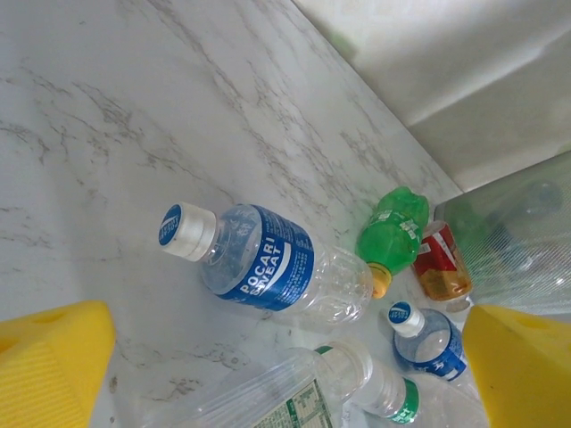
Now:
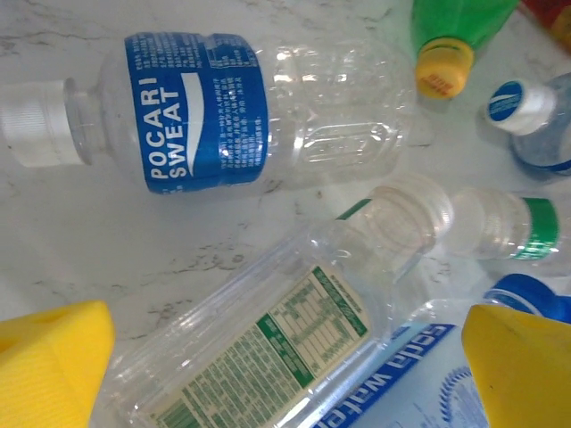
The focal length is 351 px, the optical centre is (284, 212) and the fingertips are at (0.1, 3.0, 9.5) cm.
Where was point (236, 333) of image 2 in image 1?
[275, 405]
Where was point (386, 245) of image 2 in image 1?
[341, 380]
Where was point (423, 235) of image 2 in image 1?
[357, 381]
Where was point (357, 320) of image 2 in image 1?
[329, 421]
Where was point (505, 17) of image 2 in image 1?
[407, 264]
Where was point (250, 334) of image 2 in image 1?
[282, 409]
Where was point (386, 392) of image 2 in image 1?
out of view
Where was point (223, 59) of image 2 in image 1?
[301, 241]
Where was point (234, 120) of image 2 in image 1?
[296, 276]
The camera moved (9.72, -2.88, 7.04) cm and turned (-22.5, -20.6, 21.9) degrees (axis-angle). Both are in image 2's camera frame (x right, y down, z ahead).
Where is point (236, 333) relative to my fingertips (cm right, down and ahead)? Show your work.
Same point in image 1: (275, 405)
Lens distortion: small
Corrected for the turn = (275, 405) rotated by (22.5, 20.6, -21.9) degrees = (444, 228)
Parallax in x = 444 - 236 = 208 px
Pixels from centre = 444 - 284 = 160 px
Depth = (focal length · move right - pixels from centre · move ahead) / parallax = (351 · 9.72 - 160 · 7.04) / 208 = (3411.72 - 1126.4) / 208 = 2285.32 / 208 = 11.0 cm
Right of the camera = (x - centre x) · depth / focal length = (236 - 284) · 11.0 / 351 = -1.5 cm
Down from the camera = (y - centre y) · depth / focal length = (333 - 212) · 11.0 / 351 = 3.8 cm
Offset = (right, down, depth) - fingertips = (-1.5, 3.8, 11.0) - (0.1, 3.0, 9.5) = (-1.6, 0.8, 1.5) cm
Would closing now pinch that exact spot? maybe
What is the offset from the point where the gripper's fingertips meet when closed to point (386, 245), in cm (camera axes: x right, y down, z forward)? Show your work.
Same point in image 1: (341, 380)
Lens distortion: small
Corrected for the turn = (341, 380) rotated by (22.5, 20.6, -21.9) degrees = (510, 186)
Parallax in x = 510 - 386 = 124 px
Pixels from centre = 510 - 284 = 226 px
Depth = (focal length · move right - pixels from centre · move ahead) / parallax = (351 · 9.72 - 226 · 7.04) / 124 = (3411.72 - 1591.04) / 124 = 1820.68 / 124 = 14.7 cm
Right of the camera = (x - centre x) · depth / focal length = (386 - 284) · 14.7 / 351 = 4.3 cm
Down from the camera = (y - centre y) · depth / focal length = (245 - 212) · 14.7 / 351 = 1.4 cm
Offset = (right, down, depth) - fingertips = (4.3, 1.4, 14.7) - (0.1, 3.0, 9.5) = (4.2, -1.6, 5.2) cm
Would closing now pinch that exact spot? no
